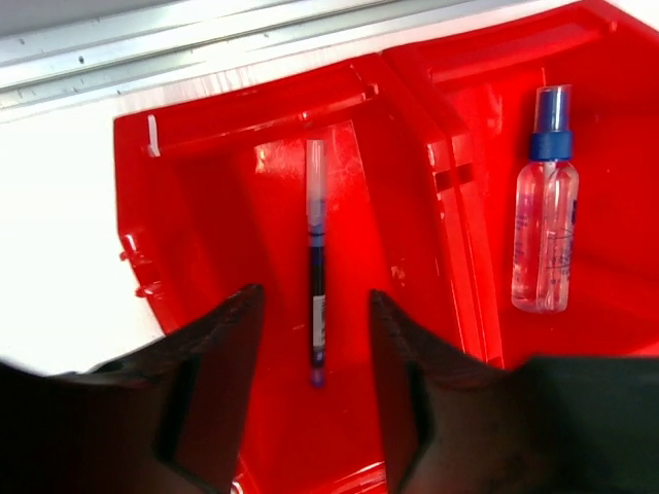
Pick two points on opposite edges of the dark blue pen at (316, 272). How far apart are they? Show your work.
True size ≈ 14.2 cm
Edges: (316, 140), (316, 386)
Size in the image = 386 − 140 = 246 px
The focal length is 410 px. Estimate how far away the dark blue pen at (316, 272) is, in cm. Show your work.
Distance = focal length × true size / size in the image = 410 × 14.2 / 246 = 23.7 cm
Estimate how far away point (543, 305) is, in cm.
24.2
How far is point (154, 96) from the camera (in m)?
0.19
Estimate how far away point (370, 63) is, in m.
0.18
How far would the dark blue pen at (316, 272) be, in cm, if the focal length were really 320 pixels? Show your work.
Distance = focal length × true size / size in the image = 320 × 14.2 / 246 = 18.5 cm
